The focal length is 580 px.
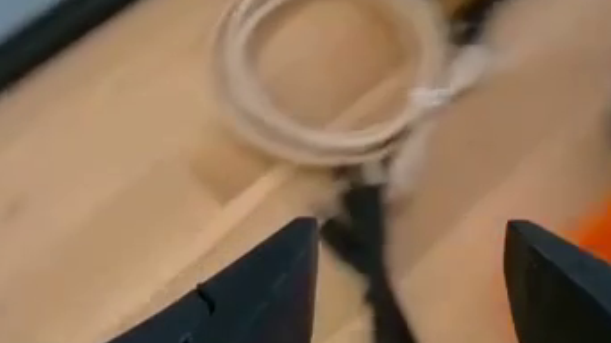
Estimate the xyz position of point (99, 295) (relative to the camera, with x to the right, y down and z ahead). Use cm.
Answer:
(-11.1, 6.7, 32.7)

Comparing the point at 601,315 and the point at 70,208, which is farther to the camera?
the point at 70,208

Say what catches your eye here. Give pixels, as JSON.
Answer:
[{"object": "black cable", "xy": [377, 284]}]

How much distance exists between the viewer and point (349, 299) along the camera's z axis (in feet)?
1.028

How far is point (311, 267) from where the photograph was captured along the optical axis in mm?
96

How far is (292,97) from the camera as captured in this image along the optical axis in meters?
0.350

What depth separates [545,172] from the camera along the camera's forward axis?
32.2 cm

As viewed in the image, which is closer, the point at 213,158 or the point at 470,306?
the point at 470,306

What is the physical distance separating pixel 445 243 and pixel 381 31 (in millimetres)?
137

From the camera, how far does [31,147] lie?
1.166 feet

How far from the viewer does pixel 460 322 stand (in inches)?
11.99

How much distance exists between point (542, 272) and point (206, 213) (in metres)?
0.265

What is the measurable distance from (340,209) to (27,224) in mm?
177

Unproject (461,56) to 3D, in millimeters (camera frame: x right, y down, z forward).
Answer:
(97, -71, 347)

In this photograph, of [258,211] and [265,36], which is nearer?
[258,211]

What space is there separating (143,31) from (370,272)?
0.207m

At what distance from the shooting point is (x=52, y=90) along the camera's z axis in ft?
1.197

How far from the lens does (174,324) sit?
0.068 m
